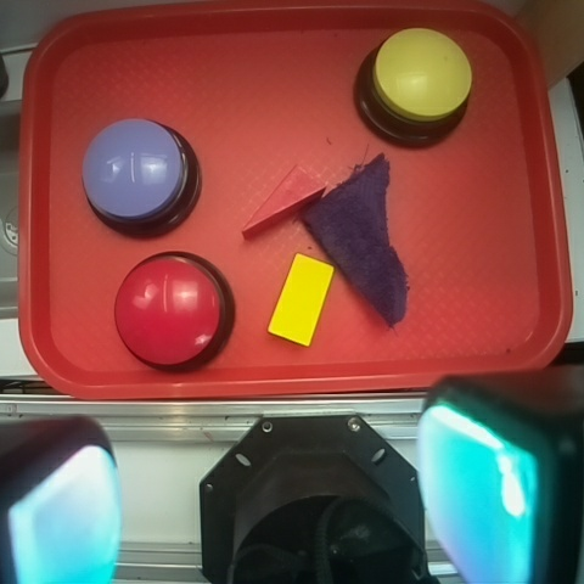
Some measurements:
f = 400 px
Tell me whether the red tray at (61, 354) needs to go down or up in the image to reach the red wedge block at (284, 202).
Up.
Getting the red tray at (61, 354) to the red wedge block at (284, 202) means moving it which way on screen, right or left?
Right.
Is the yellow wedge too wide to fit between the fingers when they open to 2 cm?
Yes.
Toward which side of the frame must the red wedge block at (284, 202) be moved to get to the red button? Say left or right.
Left.
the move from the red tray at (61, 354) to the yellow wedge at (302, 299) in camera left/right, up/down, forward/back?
17.6 cm right, 4.0 cm up, 0.4 cm back.
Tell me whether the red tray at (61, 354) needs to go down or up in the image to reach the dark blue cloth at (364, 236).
Up.
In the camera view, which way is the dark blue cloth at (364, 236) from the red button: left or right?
Right.
